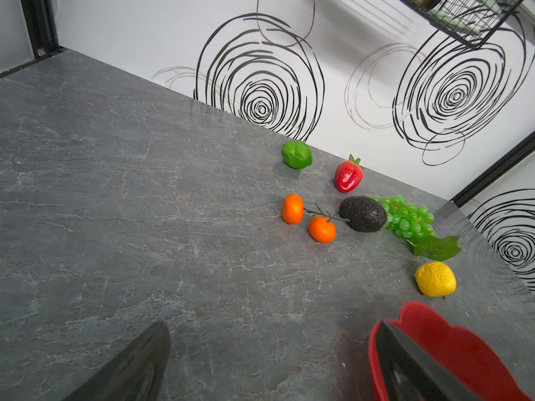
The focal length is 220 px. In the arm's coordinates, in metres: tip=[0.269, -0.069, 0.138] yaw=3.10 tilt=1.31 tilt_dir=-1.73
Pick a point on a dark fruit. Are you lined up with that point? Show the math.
Dark fruit: pixel (366, 213)
Spot straight below the gripper: (204, 396)
Offset right in the image ≈ 0.220 m
Offset up in the image ≈ 0.240 m
Image right, in the arm's axes = (cos(yaw), sin(yaw)) = (cos(3.10), sin(3.10)) = (-0.999, 0.042)
Image up, in the arm's axes = (-sin(yaw), cos(yaw)) = (-0.042, -0.999)
Move = offset right × image right + offset up × image up = 0.220 × (-0.999, 0.042) + 0.240 × (-0.042, -0.999) = (-0.230, -0.231) m
Goal = tip + move = (0.269, -0.069) + (-0.230, -0.231) = (0.039, -0.300) m
Distance to move = √((-0.230)² + (-0.231)²) = 0.326 m
Lined up (within 0.02 m)? 0.326 ≥ 0.02, so no
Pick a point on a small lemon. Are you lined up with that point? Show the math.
Small lemon: pixel (435, 276)
Spot straight below the gripper: (204, 396)
Offset right in the image ≈ 0.328 m
Offset up in the image ≈ 0.153 m
Image right, in the arm's axes = (cos(yaw), sin(yaw)) = (cos(3.10), sin(3.10)) = (-0.999, 0.042)
Image up, in the arm's axes = (-sin(yaw), cos(yaw)) = (-0.042, -0.999)
Move = offset right × image right + offset up × image up = 0.328 × (-0.999, 0.042) + 0.153 × (-0.042, -0.999) = (-0.334, -0.139) m
Goal = tip + move = (0.269, -0.069) + (-0.334, -0.139) = (-0.065, -0.208) m
Distance to move = √((-0.334)² + (-0.139)²) = 0.362 m
Lined up (within 0.02 m)? 0.362 ≥ 0.02, so no
